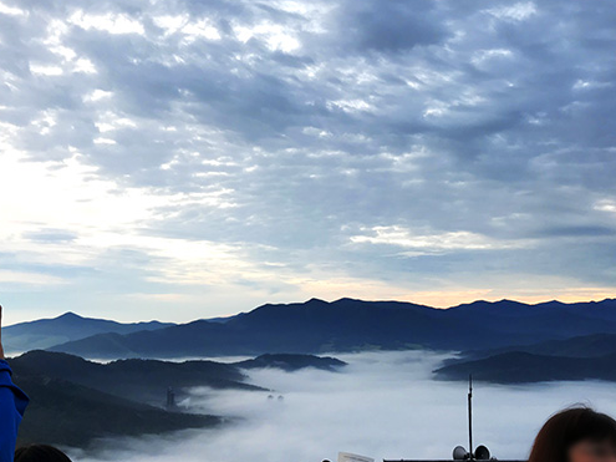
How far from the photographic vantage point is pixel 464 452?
28.8ft

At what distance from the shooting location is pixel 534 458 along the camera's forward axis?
120 inches

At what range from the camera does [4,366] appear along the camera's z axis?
2.09 metres

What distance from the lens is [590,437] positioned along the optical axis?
2.97m

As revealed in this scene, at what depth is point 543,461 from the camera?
9.86 feet

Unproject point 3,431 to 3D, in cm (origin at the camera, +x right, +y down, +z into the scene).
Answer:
(-84, 55, 193)

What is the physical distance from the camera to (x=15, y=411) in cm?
202

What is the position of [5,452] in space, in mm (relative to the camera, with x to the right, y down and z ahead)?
(-823, 604, 1900)

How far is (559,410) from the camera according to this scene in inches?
122

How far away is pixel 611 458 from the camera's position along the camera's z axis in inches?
115

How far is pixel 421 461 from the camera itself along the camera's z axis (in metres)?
8.12
